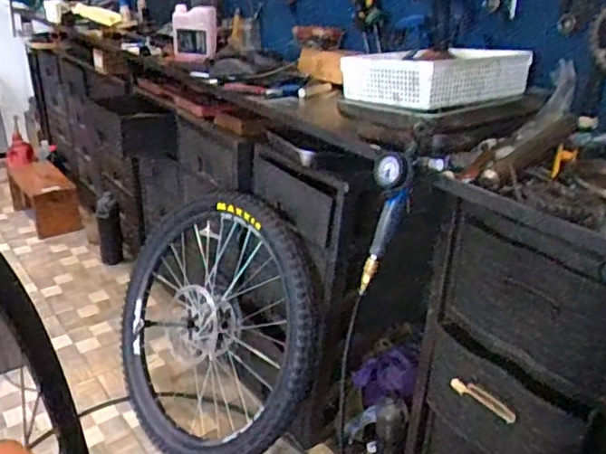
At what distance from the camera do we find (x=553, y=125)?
117.6 centimetres

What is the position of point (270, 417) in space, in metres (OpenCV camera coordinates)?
(-0.074, 0.433, 1.302)

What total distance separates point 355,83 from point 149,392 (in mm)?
998

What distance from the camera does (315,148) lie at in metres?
1.316

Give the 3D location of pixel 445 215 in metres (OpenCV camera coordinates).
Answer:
(0.255, -0.020, 1.026)

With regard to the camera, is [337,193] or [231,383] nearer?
[337,193]

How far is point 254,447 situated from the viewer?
1312 mm

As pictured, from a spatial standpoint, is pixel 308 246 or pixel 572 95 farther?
pixel 308 246

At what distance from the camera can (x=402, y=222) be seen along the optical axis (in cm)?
112.6

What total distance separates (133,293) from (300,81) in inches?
30.49

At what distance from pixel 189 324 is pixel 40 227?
4.642 feet

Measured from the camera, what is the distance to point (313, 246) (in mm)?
1371

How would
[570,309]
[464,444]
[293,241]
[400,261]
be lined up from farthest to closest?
[293,241]
[400,261]
[464,444]
[570,309]

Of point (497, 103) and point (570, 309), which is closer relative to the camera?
point (570, 309)

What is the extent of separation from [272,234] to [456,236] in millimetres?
487

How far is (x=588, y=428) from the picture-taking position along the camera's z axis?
0.837 meters

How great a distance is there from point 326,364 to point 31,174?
187.6cm

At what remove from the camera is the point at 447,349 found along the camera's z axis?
1020 millimetres

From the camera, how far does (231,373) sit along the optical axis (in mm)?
1447

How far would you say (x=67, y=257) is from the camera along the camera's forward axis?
2458 mm

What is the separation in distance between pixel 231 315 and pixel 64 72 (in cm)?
166.0

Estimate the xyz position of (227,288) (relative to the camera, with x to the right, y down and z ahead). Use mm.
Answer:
(-197, 160, 1503)

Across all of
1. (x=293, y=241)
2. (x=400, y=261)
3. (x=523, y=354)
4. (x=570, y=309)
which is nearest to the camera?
(x=570, y=309)
